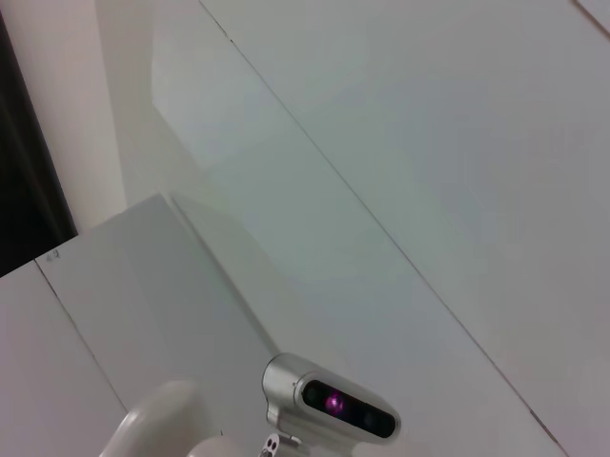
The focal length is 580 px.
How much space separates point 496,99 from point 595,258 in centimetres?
14.7

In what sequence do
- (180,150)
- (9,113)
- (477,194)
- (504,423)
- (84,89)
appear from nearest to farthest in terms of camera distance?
(477,194) → (504,423) → (180,150) → (84,89) → (9,113)

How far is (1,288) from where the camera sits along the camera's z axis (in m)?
1.187

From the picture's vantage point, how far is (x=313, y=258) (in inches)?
32.12

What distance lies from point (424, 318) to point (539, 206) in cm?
24.1

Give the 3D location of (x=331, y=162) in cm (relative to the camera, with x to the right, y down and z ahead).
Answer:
(2.3, -7.9, 66.2)

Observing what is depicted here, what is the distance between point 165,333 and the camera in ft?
3.861

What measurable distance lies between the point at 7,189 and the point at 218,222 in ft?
5.099

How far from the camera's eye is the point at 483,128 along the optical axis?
0.475 m

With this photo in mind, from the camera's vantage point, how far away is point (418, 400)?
791mm

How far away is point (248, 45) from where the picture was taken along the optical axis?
0.681 m

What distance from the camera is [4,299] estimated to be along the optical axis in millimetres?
1181

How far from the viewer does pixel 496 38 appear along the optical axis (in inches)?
16.99

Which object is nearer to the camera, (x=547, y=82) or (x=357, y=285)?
(x=547, y=82)

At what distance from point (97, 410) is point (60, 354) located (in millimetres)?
135

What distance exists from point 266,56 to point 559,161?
360 millimetres

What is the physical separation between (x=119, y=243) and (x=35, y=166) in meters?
1.098

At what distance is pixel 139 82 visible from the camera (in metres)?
1.023

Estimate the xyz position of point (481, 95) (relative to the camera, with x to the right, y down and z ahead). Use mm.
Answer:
(136, -108, 463)

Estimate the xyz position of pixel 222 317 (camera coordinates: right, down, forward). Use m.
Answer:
(-0.182, 0.179, 1.188)

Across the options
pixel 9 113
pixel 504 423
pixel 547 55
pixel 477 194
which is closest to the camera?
pixel 547 55

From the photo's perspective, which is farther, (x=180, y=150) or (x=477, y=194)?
(x=180, y=150)

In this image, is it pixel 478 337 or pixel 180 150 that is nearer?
pixel 478 337
